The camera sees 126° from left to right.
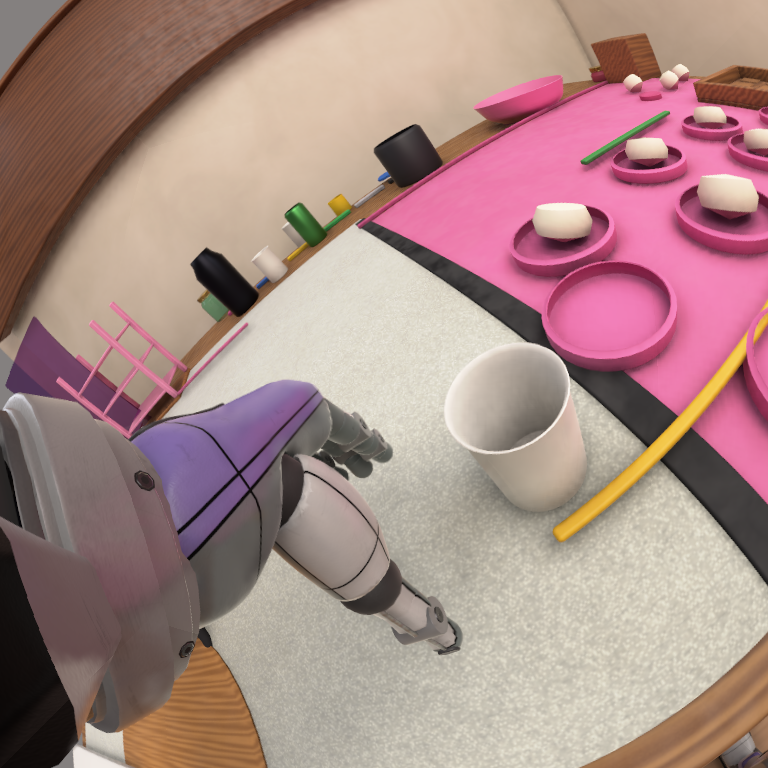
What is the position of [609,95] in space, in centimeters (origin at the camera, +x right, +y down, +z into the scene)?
(62.7, -80.3, 58.4)

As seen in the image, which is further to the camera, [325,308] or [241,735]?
[325,308]

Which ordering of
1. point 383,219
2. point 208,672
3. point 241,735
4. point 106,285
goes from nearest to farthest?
point 241,735
point 208,672
point 383,219
point 106,285

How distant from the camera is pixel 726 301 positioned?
174 mm

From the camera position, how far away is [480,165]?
652 millimetres

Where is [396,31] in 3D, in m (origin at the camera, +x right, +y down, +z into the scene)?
(0.049, -1.375, 0.860)

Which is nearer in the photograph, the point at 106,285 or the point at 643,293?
the point at 643,293

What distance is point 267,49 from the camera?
80.0cm

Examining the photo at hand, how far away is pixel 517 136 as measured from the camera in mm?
673

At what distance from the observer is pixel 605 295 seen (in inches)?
9.94

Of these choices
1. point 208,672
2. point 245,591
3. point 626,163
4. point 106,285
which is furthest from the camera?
point 106,285

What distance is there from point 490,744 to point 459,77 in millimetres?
1744

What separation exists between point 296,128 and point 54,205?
3.175 feet

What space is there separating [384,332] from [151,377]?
72.3cm

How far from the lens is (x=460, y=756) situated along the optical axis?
0.111m

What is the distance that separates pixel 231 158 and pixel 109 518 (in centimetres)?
140.0

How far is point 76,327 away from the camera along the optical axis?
1119 millimetres

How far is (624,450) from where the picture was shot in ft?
0.587

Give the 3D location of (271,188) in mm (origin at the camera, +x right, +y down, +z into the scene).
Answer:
(-424, -737, 1125)

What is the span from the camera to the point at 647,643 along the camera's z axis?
0.104m

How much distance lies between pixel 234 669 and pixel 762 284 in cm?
56.9

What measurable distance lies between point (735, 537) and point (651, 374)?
0.126 m
